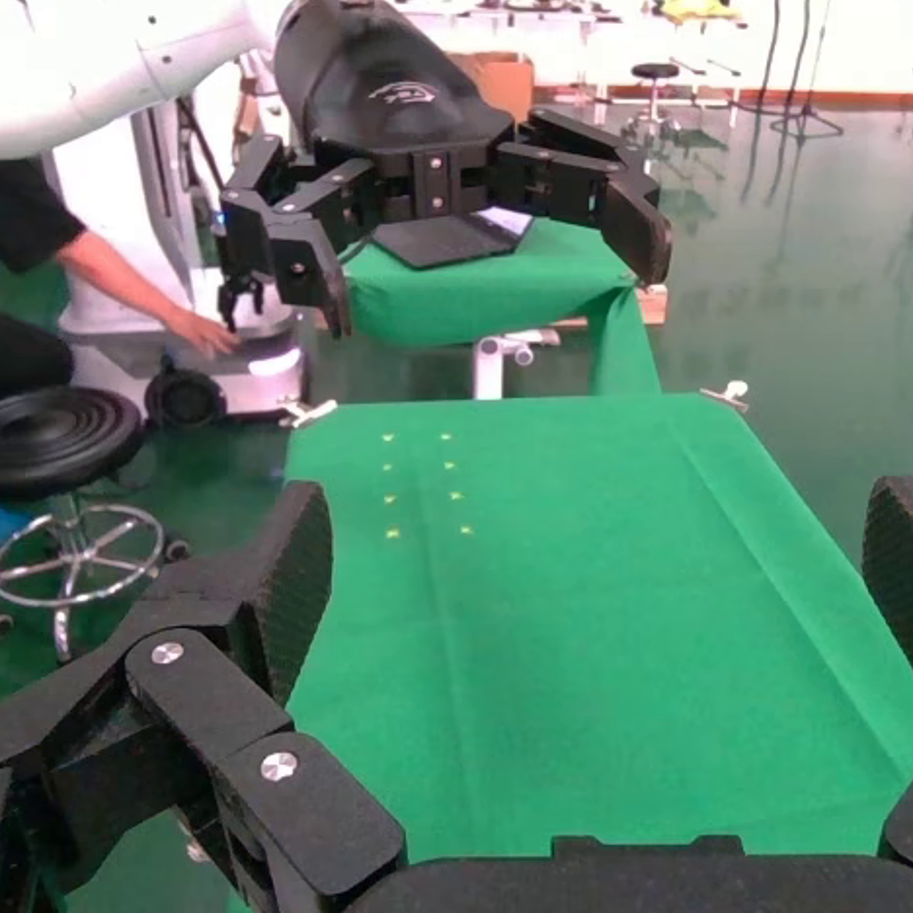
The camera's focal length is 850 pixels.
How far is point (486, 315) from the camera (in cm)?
149.3
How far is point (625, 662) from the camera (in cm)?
71.1
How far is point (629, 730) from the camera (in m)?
0.65
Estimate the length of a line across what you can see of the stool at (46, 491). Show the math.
Actual size ≈ 36.1 cm
Edge pixels: (14, 396), (85, 602)
Apparent size = √((85 - 14)² + (602 - 396)²) = 218 px
